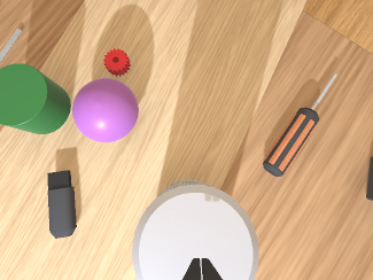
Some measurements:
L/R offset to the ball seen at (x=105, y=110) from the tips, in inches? Should be 2.7 inches left.
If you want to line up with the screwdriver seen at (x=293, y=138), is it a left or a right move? From what I can see, right.
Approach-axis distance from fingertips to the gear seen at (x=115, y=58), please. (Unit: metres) Something like 0.180 metres.
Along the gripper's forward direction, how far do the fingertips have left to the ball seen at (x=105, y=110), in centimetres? 11.2 centimetres.
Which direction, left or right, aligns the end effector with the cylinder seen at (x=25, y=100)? Left, no doubt.
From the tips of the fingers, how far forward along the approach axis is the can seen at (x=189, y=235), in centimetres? I'd say 1.5 centimetres.
